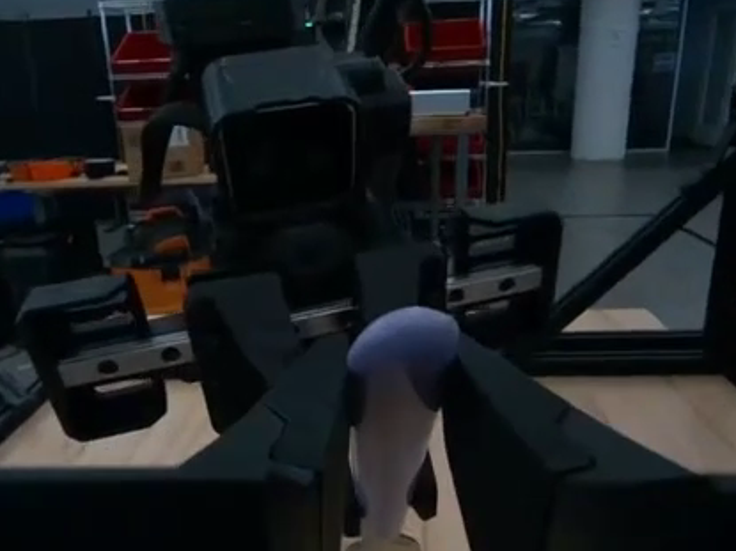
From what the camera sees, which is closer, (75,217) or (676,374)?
(676,374)

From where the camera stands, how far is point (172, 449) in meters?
0.518

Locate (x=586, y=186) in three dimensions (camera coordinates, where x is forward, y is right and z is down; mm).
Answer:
(4381, 1648, -673)

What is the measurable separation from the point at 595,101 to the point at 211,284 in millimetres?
5363

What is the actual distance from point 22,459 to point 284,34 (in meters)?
0.479

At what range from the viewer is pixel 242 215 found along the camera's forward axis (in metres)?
0.198

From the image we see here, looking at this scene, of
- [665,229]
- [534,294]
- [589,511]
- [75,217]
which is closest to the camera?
[589,511]

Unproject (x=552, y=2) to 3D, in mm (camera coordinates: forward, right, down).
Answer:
(4731, 1522, -2260)

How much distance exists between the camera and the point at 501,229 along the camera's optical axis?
20.9 cm

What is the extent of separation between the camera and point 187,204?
283.3cm

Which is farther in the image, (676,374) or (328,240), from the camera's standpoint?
(676,374)

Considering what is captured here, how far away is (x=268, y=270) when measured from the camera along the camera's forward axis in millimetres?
197

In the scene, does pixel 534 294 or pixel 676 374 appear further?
pixel 676 374

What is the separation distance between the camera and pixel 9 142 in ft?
11.907

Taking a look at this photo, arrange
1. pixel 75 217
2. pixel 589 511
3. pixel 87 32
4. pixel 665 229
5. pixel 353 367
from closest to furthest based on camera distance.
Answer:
pixel 589 511 < pixel 353 367 < pixel 665 229 < pixel 75 217 < pixel 87 32

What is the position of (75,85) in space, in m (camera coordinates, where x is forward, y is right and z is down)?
(3.718, -1.947, -1.261)

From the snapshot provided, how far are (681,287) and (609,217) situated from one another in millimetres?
880

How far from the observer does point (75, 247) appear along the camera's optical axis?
2.749 metres

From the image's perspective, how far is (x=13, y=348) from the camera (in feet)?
8.866

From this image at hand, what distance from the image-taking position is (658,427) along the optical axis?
0.535 meters

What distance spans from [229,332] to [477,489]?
0.347 feet

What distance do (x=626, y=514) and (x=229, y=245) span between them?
0.562 feet

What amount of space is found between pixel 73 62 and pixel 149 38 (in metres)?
0.657
